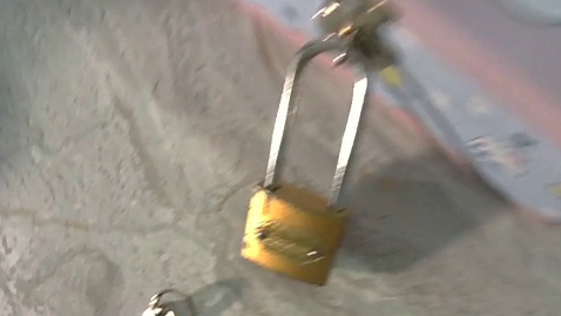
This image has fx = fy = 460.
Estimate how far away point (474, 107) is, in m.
0.111
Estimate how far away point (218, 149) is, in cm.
16.4
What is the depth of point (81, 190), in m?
0.167
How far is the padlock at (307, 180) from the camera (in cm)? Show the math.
True size ≈ 7.1 cm
Edges: (281, 273), (347, 42)
Apparent size = √((347 − 281)² + (273 − 42)²) = 240 px
Depth = focal length × true size ÷ apparent size = 460 × 7.1 ÷ 240 = 13.6 cm
